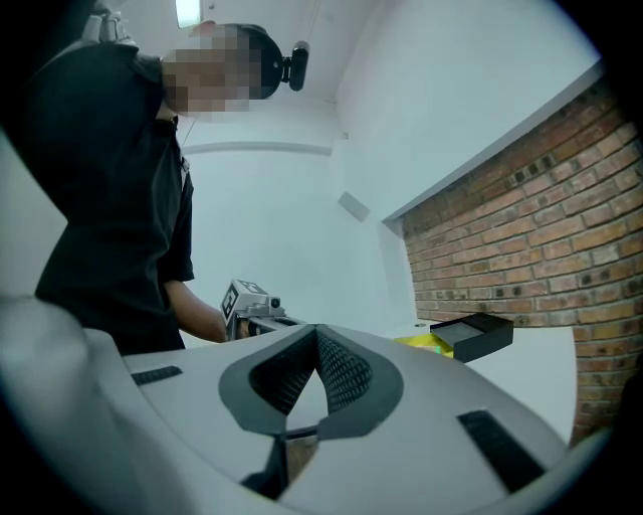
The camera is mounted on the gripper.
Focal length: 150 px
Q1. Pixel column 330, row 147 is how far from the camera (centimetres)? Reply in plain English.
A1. The range from the camera to pixel column 330, row 147 is 115.9 centimetres.

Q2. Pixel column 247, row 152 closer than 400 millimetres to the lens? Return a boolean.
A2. false

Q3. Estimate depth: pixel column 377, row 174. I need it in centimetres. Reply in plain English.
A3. Pixel column 377, row 174 is at a depth of 94.2 centimetres.

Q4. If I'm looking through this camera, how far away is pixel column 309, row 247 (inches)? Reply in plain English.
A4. In this image, the depth of pixel column 309, row 247 is roughly 38.0 inches.

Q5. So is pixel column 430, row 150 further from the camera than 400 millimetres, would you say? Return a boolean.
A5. true

